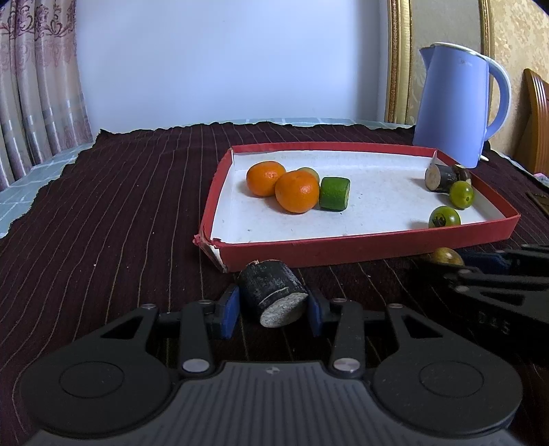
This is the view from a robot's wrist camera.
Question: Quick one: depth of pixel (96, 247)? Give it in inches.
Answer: 8.2 in

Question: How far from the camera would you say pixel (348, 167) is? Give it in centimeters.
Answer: 33.0 cm

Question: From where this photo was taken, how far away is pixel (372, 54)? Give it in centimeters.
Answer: 65.9 cm

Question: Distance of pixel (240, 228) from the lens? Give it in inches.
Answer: 8.9 in

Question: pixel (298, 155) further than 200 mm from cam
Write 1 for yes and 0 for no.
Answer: 1

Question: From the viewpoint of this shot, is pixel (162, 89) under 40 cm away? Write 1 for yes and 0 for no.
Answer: 0

